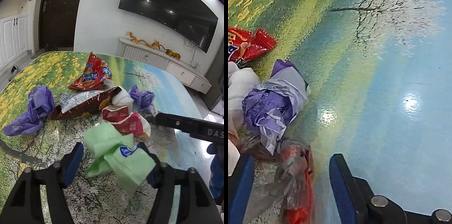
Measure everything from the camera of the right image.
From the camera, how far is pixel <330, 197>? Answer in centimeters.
12.8 centimeters
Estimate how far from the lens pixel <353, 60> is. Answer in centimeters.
18.1 centimeters
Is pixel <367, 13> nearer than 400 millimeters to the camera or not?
Yes
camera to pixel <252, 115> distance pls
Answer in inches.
5.2 inches
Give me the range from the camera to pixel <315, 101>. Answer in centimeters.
16.8 centimeters
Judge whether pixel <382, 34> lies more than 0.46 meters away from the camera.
No
